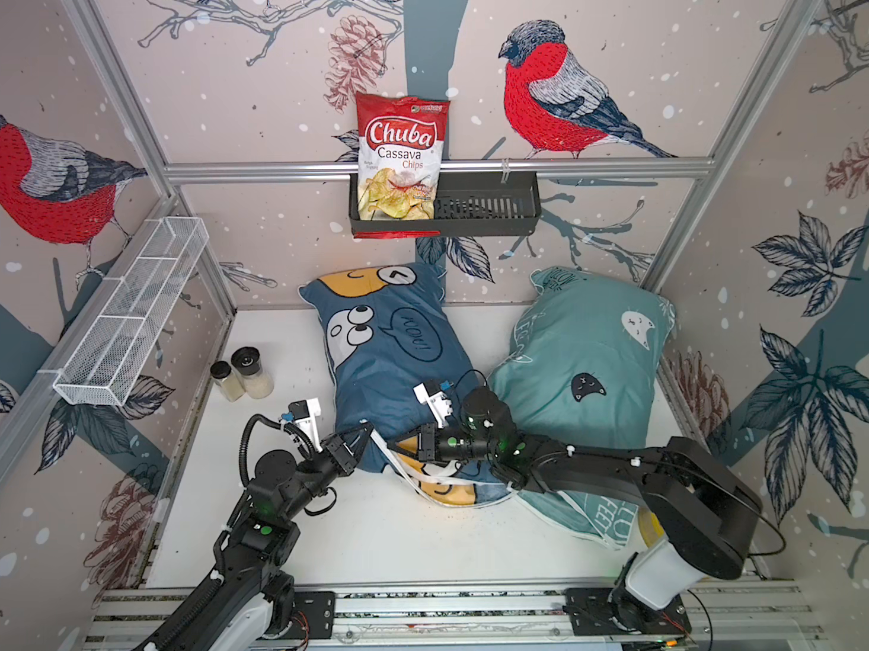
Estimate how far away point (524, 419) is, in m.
0.868
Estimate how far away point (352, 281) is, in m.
1.096
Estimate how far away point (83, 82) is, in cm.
74.5
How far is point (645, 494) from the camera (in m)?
0.465
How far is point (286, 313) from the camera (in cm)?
123.0
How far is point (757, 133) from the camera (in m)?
0.860
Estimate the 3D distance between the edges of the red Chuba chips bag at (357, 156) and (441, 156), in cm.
17.1
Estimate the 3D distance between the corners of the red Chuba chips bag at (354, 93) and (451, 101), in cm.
19.3
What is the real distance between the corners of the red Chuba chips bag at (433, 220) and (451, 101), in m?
0.231
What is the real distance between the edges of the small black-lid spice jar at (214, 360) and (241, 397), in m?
0.107
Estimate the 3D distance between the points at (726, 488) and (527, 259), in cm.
80.9
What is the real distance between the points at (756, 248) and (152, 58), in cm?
120.0
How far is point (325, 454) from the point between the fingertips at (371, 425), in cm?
10.3
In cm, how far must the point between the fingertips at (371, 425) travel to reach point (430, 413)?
10.9
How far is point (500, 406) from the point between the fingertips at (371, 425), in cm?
24.5
